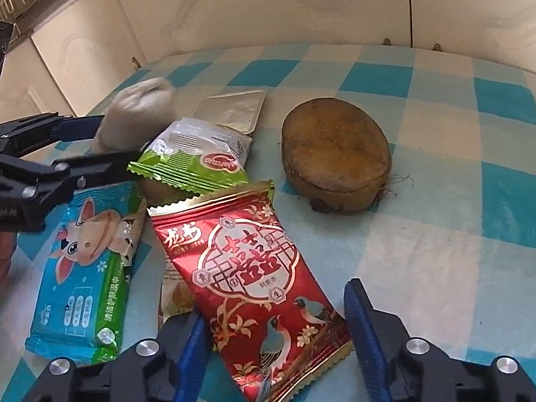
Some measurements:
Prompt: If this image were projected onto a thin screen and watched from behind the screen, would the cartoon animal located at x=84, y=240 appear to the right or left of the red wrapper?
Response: Right

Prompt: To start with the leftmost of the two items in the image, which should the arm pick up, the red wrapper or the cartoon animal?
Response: The cartoon animal

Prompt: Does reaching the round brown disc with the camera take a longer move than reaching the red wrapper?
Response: Yes

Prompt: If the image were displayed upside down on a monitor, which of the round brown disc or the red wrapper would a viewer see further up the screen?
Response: The red wrapper

